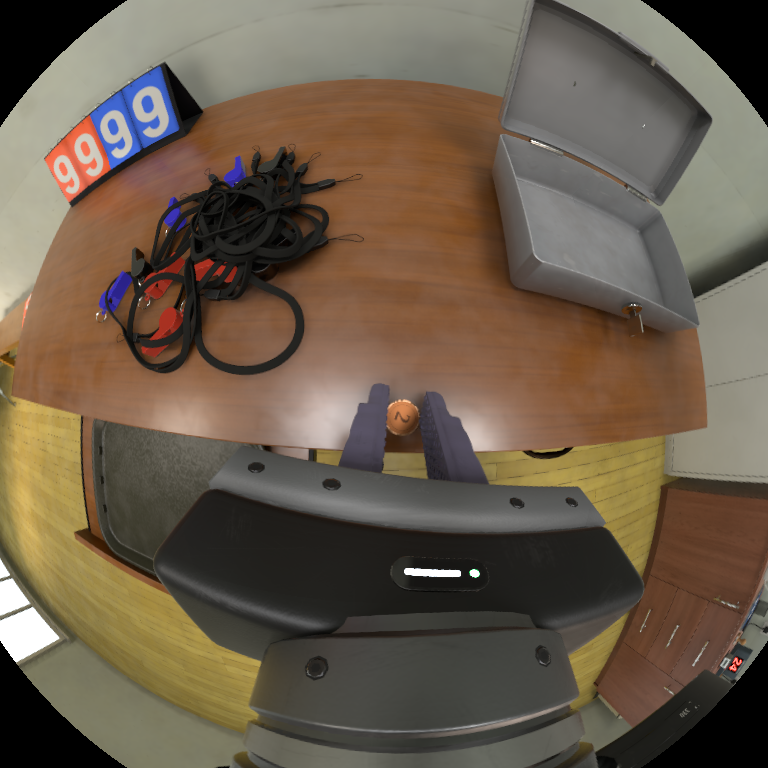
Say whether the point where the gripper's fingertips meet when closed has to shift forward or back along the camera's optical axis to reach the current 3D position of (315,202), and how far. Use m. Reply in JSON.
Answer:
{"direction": "forward", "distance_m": 0.030}

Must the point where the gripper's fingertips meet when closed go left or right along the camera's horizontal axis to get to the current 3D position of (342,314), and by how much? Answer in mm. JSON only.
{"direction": "left", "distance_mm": 44}

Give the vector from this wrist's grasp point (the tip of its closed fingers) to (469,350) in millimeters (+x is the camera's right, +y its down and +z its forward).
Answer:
(49, -38, 12)

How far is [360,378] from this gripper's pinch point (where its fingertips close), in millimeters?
35

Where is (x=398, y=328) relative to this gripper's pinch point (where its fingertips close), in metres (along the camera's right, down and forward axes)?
(-0.003, -0.054, 0.013)

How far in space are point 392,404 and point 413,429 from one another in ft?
0.07

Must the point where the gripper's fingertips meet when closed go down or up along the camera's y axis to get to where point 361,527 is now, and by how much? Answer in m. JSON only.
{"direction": "down", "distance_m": 0.017}

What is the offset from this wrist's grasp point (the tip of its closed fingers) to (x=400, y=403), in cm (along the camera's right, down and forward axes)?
(-0.3, 0.0, 0.3)

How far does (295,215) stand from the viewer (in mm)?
212

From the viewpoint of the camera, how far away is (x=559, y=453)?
13.53 inches

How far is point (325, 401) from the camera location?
7.44 inches

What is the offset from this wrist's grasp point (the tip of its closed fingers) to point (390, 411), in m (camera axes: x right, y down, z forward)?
(-0.009, 0.005, 0.002)

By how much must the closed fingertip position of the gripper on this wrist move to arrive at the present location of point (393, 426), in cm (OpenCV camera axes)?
(-0.7, 1.5, 0.1)

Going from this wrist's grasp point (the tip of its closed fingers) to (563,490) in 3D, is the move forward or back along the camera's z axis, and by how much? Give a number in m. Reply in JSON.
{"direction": "back", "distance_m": 0.113}

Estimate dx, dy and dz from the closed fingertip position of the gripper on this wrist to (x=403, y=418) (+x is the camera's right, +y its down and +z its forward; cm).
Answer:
(-0.1, 1.0, 0.2)

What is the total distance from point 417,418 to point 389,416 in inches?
0.75

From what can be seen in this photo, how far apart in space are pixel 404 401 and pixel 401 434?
22 mm

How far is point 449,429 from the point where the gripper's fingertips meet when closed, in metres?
0.06

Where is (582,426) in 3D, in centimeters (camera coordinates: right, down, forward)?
(16.7, 3.6, 19.1)

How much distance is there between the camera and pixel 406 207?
21.5 cm
